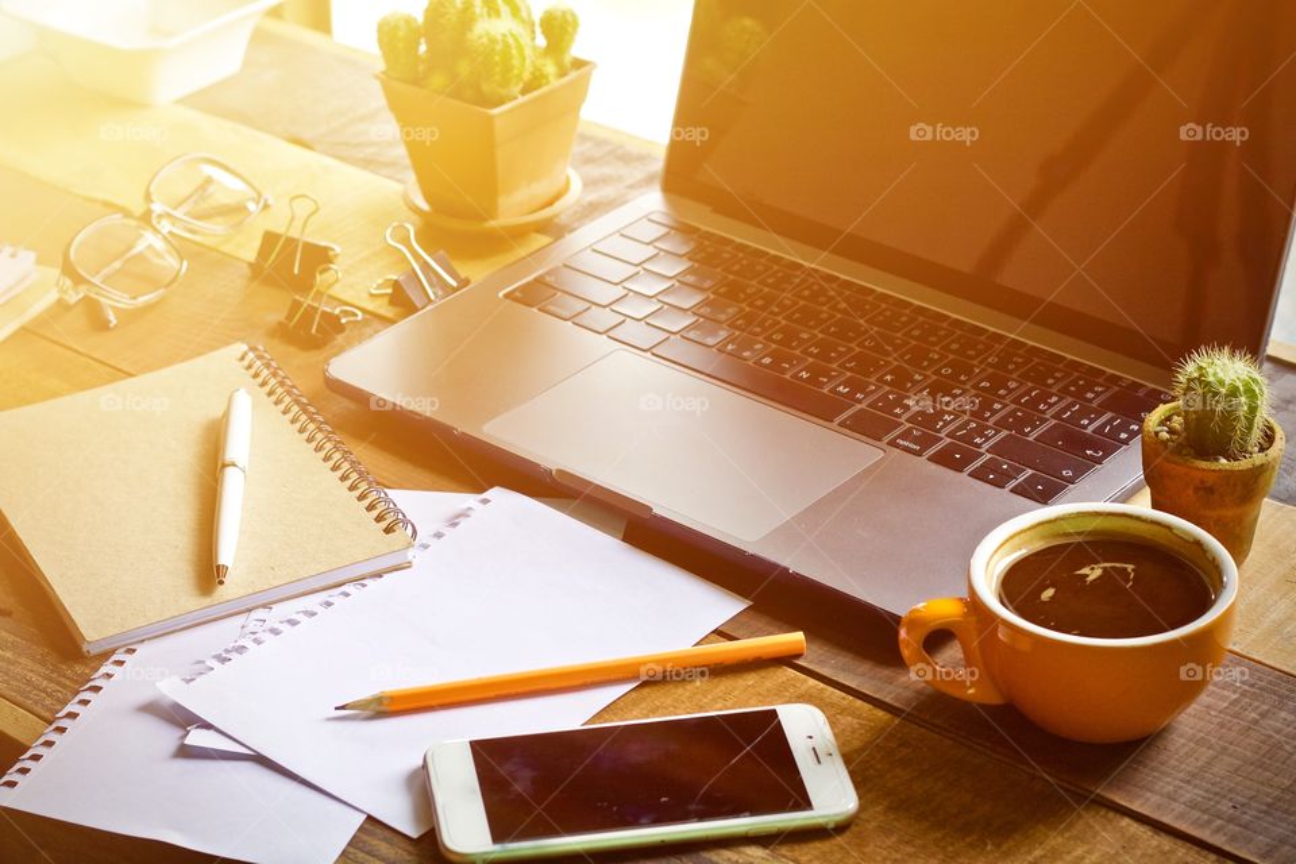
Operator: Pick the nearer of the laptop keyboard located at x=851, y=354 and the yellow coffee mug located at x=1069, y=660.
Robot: The yellow coffee mug.
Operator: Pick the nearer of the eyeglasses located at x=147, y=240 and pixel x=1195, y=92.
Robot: Pixel x=1195, y=92.
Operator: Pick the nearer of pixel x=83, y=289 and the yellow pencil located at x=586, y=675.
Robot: The yellow pencil located at x=586, y=675.
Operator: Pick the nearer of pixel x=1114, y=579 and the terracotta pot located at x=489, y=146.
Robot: Pixel x=1114, y=579.
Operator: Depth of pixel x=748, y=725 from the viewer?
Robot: 71.4 centimetres.
